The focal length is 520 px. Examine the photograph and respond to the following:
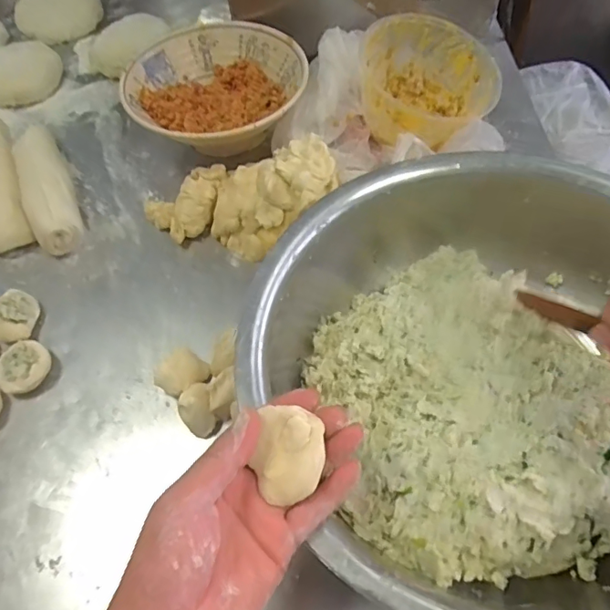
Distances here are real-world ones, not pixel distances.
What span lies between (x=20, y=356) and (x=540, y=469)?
45.9 centimetres

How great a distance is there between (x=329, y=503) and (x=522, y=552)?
0.470 feet

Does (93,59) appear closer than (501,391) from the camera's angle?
No

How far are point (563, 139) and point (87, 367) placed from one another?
1.026 metres

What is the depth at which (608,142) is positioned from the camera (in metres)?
1.047

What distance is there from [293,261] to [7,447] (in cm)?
31.8

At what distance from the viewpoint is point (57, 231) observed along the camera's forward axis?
0.554 metres

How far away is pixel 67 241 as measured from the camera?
1.866ft

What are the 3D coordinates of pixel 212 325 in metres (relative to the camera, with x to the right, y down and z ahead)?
(-0.095, 0.021, 0.531)

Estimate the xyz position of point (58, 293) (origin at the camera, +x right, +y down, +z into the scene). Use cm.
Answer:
(-26.7, -1.3, 56.0)

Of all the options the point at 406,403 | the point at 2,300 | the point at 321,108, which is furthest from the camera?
the point at 321,108

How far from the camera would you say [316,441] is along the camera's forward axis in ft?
0.988

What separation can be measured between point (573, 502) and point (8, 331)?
20.44 inches

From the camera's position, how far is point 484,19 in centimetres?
64.9

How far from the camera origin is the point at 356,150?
593 millimetres

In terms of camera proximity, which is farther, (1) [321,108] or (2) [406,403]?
(1) [321,108]

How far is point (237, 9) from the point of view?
24.46 inches

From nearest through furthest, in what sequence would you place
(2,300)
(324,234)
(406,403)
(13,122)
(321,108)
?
(406,403) → (324,234) → (2,300) → (321,108) → (13,122)

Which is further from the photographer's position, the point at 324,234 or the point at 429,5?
the point at 429,5

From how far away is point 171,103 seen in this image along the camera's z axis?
1.983ft

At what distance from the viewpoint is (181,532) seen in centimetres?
26.0

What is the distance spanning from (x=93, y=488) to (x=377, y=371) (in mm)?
270

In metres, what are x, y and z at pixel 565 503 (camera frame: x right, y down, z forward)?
(0.172, 0.131, 0.341)
